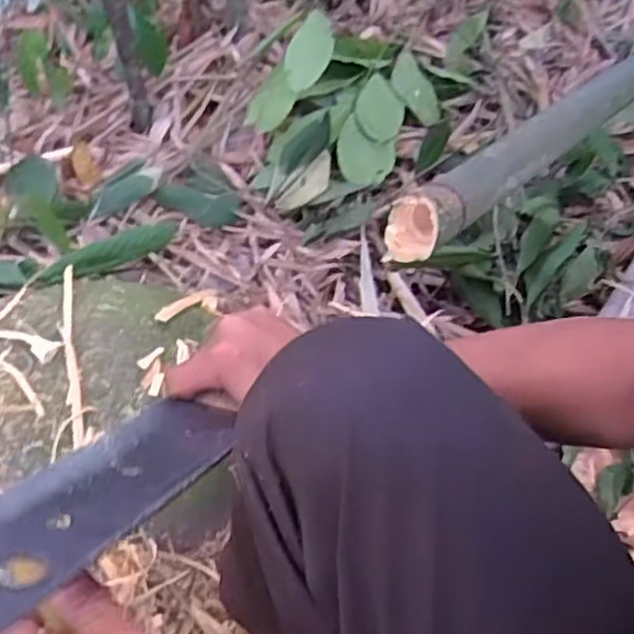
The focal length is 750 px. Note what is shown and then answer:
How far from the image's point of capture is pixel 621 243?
1.06 meters

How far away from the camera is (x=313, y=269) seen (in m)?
1.03

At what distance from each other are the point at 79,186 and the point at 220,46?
0.46 metres

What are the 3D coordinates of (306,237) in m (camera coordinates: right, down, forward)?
(-0.016, -0.118, 1.124)

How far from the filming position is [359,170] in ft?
4.25

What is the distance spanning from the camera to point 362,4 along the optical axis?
1.64 metres

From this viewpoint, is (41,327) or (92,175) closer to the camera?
(41,327)

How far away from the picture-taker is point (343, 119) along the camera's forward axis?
134.2cm

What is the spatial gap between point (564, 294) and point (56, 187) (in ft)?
2.44

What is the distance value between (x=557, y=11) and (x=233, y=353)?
1454mm

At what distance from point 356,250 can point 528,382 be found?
640 millimetres

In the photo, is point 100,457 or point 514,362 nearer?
point 100,457

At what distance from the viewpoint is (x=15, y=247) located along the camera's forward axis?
1.04 metres

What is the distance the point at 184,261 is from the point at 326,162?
29.6 centimetres

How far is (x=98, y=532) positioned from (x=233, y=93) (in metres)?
1.18

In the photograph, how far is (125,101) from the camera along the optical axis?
4.942 feet

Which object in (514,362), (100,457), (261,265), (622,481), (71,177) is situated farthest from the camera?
(71,177)

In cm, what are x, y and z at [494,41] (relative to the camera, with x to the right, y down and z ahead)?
(35.9, -55.5, 152.6)

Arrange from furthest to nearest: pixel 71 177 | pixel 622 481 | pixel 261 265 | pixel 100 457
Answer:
pixel 71 177 > pixel 261 265 > pixel 622 481 > pixel 100 457

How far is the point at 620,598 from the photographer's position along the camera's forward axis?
1.324 ft

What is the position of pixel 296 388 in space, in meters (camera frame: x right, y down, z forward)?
(-0.009, 0.033, 0.341)

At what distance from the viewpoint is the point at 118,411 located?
704mm

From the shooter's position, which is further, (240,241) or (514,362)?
(240,241)
